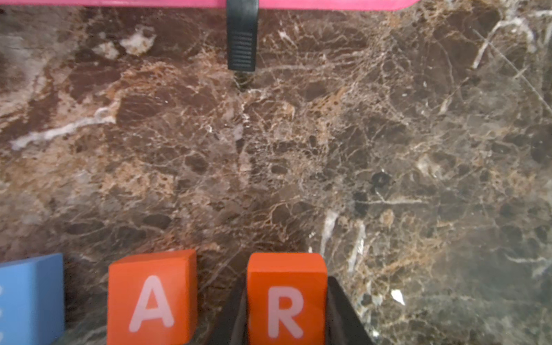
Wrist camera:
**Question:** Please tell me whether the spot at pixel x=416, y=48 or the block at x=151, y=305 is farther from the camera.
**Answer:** spot at pixel x=416, y=48

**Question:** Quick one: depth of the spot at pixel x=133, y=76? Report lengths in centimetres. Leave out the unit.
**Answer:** 11.4

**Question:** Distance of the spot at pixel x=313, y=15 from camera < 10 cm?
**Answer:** no

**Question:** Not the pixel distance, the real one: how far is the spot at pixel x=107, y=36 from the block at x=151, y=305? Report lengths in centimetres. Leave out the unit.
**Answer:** 11.8

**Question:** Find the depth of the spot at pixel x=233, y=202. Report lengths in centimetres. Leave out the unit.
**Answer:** 11.4

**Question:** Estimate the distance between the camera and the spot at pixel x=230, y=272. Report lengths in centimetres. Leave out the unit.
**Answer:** 11.1

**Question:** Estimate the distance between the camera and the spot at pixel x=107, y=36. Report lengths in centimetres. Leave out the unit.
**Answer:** 11.5

